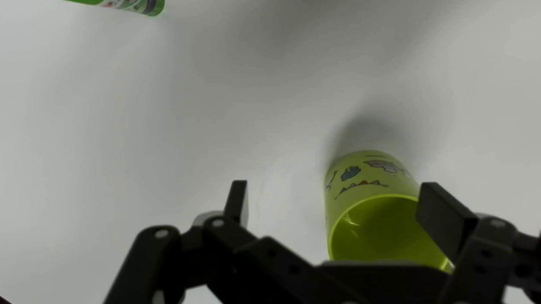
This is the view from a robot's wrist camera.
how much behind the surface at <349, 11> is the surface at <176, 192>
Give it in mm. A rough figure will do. 78 mm
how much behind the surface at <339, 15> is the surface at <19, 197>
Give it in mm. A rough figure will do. 105 mm
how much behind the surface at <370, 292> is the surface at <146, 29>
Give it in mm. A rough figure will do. 201 mm
